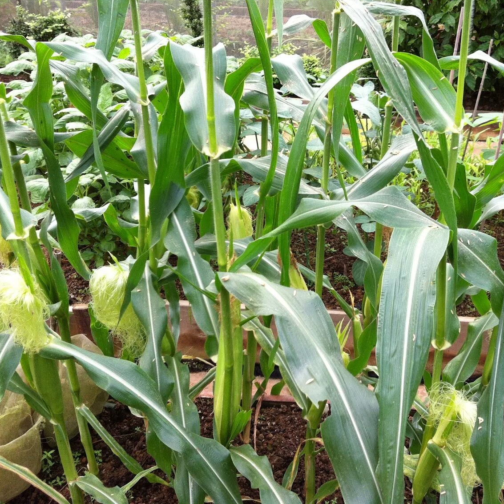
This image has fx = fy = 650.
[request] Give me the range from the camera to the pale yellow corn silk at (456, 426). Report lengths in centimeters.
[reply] 103.7cm
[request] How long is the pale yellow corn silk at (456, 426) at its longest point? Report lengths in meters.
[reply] 0.175m
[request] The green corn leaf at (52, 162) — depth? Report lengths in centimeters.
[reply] 109.3cm
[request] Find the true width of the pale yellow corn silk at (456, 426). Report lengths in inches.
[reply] 2.6in
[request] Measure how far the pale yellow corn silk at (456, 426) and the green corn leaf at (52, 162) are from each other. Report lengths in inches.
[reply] 31.4in
